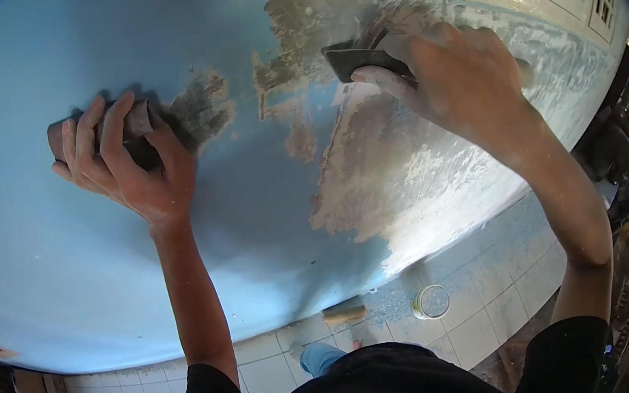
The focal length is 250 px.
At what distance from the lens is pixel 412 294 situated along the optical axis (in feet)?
4.11

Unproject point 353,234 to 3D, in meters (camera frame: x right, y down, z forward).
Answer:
(0.086, 0.082, 0.541)

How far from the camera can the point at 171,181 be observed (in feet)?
0.59

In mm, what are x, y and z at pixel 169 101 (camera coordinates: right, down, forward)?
(-113, -78, 163)

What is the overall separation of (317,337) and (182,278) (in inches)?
46.93

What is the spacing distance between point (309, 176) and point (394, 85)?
0.17 metres

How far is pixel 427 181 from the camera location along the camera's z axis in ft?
1.56

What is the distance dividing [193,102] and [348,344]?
1.38m

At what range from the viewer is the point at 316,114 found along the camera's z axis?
243 mm

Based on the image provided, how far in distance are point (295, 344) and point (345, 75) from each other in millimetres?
1352

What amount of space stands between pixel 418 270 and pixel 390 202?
106.6 centimetres

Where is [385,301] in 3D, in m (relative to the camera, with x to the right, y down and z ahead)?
(0.405, 0.585, 1.273)

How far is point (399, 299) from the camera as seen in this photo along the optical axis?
1.25m

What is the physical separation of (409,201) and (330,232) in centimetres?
19.6

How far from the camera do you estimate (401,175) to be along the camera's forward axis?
420mm

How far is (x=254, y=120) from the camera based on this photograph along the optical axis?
21.8 centimetres

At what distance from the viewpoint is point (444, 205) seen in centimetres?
65.8

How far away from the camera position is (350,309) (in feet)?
4.13
